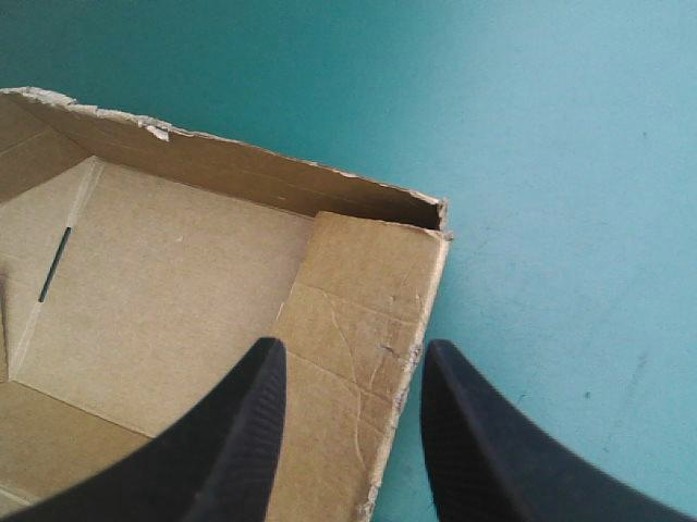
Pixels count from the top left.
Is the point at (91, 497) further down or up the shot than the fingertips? Down.
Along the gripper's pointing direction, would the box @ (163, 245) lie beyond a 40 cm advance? No.
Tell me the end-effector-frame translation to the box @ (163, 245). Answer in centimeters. 13.2 cm left; 6.8 cm down; 25.2 cm forward.
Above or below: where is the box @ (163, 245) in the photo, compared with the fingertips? Above.
